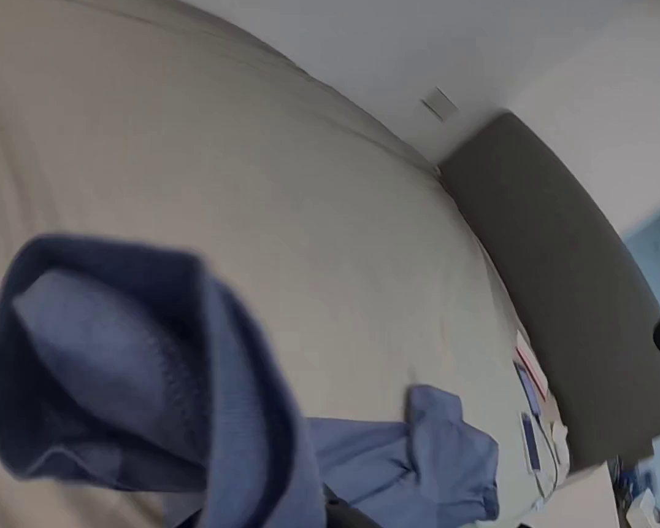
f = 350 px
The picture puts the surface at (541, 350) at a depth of 1093 mm.
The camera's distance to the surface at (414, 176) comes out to 1248 mm.
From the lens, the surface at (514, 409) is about 704 mm away.
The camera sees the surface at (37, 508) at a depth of 119 mm.
